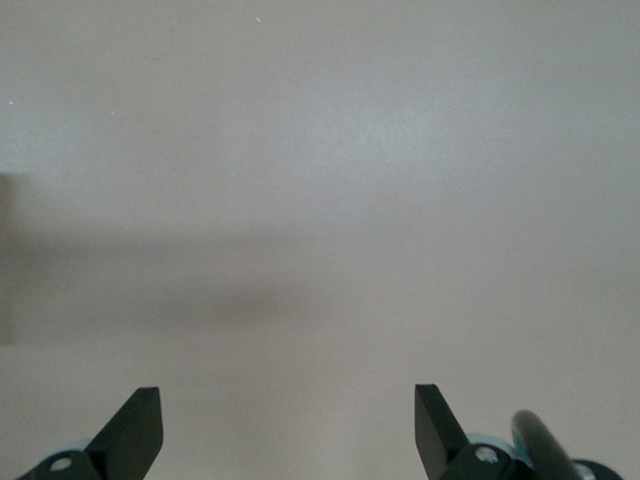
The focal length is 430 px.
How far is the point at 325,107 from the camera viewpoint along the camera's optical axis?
605 mm

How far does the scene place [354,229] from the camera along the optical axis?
2.064 ft

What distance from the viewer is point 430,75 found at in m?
0.602

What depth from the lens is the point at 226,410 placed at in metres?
0.663

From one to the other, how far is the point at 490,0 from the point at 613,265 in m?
0.427

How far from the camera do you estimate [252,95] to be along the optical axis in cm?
60.0

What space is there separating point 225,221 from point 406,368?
13.84 inches

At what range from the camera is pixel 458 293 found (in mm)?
646

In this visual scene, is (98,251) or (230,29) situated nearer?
(230,29)

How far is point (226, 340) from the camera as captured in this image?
64.8cm

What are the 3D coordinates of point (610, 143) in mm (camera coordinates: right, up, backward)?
(420, 140, -619)

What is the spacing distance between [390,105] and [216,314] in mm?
395

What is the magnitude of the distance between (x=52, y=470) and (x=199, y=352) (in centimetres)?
57.2

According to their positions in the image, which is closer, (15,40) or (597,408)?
(15,40)

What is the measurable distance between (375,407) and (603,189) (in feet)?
1.542

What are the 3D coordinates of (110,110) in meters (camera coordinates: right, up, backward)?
(-0.295, 0.182, -0.598)

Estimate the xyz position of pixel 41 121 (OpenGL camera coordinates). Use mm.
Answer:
(-393, 167, -598)

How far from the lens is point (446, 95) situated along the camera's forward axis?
23.86 inches

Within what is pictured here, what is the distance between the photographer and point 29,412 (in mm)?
655

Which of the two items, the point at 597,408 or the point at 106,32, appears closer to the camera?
the point at 106,32
